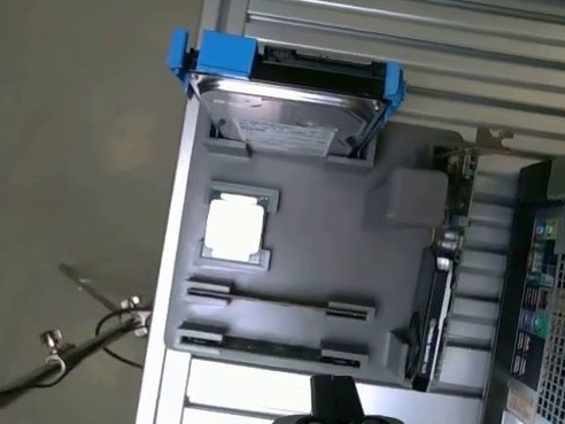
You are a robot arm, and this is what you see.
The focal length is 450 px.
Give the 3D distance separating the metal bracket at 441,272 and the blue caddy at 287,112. 14.0 cm
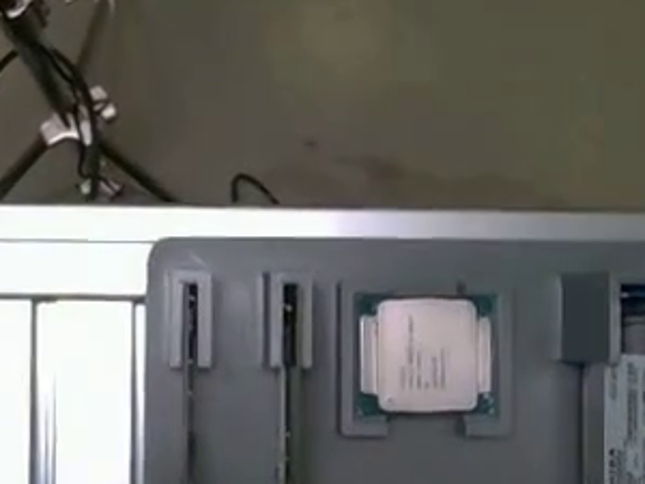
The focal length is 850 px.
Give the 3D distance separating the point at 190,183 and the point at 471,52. 45.1 cm
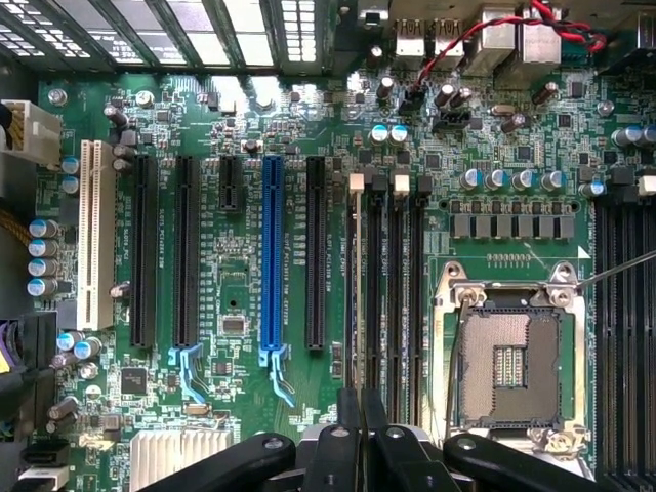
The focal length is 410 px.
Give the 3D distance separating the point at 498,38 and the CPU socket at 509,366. 15.1 cm
